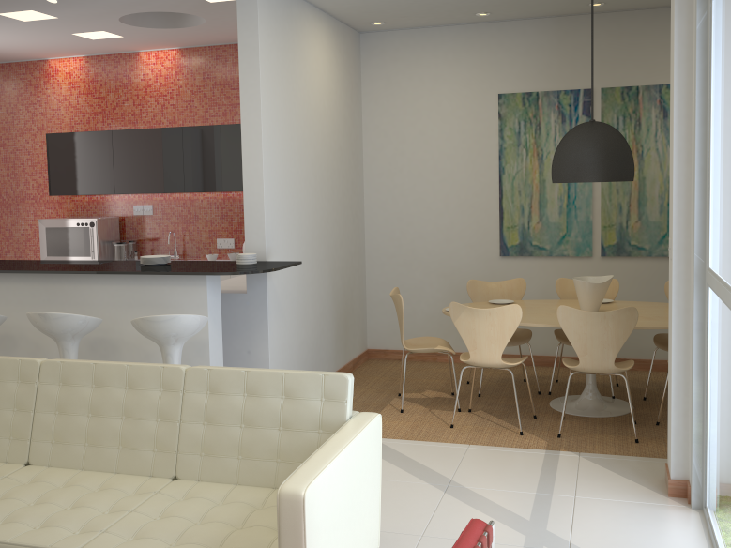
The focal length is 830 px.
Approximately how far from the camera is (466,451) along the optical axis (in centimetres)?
539

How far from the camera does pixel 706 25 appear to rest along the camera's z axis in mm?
4144

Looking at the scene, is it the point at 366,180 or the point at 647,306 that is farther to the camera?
the point at 366,180

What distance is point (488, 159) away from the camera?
776 centimetres

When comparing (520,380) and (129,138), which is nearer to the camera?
(520,380)

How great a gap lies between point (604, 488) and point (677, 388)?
704mm

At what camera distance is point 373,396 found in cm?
684

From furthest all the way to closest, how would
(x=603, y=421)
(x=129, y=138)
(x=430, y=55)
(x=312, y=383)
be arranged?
(x=129, y=138) → (x=430, y=55) → (x=603, y=421) → (x=312, y=383)

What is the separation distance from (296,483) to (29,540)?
1108mm

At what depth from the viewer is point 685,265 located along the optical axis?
444 centimetres

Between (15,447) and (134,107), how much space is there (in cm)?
550

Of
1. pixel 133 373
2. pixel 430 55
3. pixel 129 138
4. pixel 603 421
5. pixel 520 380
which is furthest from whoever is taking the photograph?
pixel 129 138

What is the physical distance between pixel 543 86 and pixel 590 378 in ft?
9.03

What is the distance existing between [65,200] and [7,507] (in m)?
6.24

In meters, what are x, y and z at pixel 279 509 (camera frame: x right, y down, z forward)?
(-0.29, 0.78, 2.76)

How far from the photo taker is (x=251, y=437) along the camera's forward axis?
3.62m

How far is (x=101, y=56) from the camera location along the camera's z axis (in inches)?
345

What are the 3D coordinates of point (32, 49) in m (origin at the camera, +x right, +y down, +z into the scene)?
(-3.41, -2.30, 8.36)

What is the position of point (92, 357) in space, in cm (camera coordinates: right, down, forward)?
(-184, 57, 556)

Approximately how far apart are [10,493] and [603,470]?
3.29 meters

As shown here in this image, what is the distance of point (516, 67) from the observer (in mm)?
7596

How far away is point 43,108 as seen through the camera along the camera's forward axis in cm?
904

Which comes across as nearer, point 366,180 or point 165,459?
point 165,459
